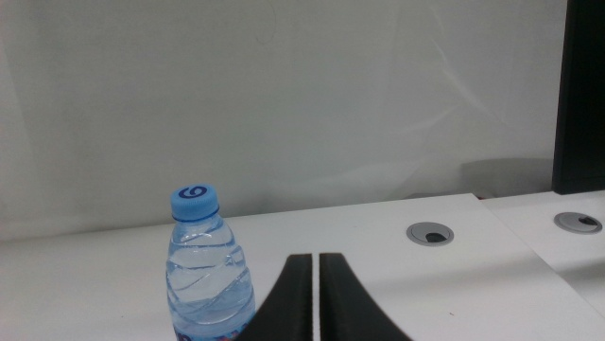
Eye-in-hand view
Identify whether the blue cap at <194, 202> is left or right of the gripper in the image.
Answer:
left
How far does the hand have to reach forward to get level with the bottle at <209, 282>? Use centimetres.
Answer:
14.2
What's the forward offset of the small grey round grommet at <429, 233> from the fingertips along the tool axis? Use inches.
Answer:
14.9
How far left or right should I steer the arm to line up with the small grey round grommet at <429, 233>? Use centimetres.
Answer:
right 15.3
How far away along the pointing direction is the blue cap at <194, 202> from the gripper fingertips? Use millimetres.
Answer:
149
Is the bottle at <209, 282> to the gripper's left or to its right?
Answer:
left
